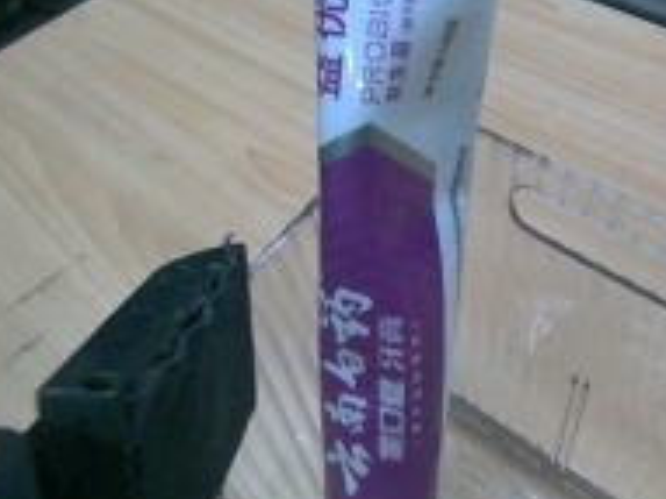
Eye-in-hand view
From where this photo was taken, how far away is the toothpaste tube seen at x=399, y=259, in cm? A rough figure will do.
Around 15 centimeters.
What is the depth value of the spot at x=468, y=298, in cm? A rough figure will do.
Close to 20 centimeters.
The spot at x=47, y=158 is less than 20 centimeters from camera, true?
No
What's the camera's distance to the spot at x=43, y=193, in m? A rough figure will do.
Roughly 0.34 meters.
